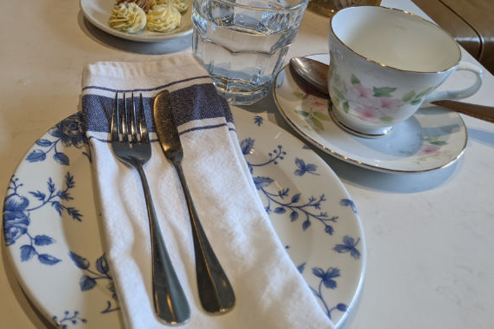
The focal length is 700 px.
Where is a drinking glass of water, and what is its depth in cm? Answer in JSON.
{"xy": [246, 24], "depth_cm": 52.7}
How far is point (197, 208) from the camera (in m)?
0.421
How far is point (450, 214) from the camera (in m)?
0.459
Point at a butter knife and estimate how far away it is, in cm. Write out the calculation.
Position in the image: (203, 252)
Opposite edges: (158, 94), (221, 312)
Span in pixels = sqrt((221 - 158)^2 + (312 - 94)^2) = 227 px
Actual span: about 12.8 cm
Distance from the camera = focal length * actual span / span in pixels = 700 * 12.8 / 227 = 39.5 cm
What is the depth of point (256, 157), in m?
0.470
